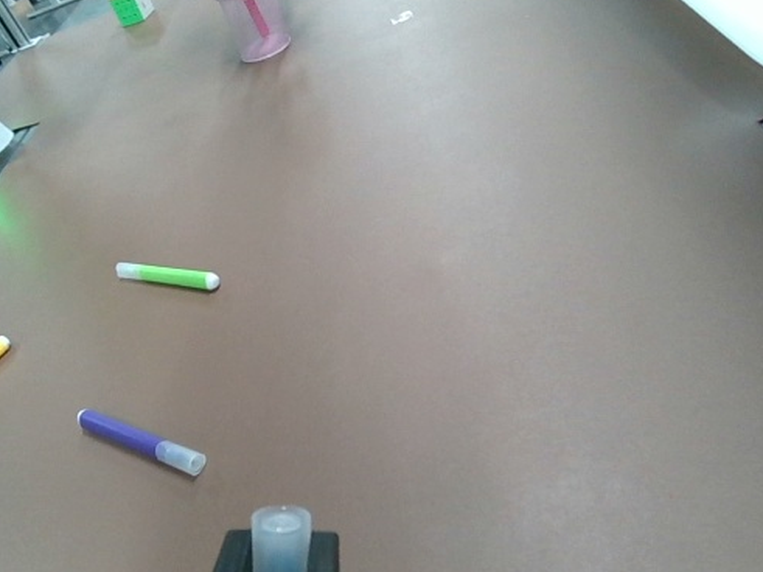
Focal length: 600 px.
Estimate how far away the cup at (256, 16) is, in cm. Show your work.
True size ≈ 7.5 cm
Opposite edges: (231, 27), (278, 8)
Apparent size = √((278 − 231)² + (27 − 8)²) = 51 px
Depth = focal length × true size / apparent size = 600 × 7.5 / 51 = 88.2 cm
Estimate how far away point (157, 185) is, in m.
0.728
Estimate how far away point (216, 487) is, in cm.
39.6
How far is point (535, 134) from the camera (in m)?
0.548
